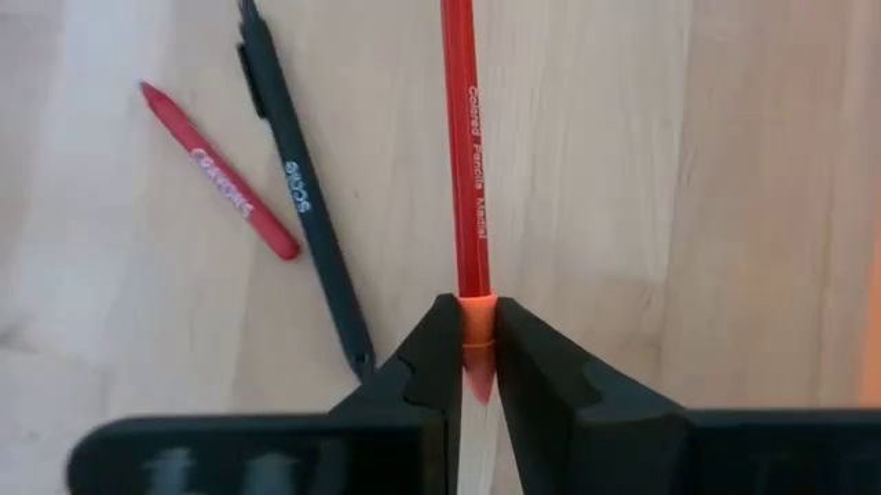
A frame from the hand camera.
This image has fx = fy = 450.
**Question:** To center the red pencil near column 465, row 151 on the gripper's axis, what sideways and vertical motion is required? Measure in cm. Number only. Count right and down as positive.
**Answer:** -0.5, -3.9

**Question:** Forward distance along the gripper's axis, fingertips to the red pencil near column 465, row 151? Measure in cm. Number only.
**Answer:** 0.7

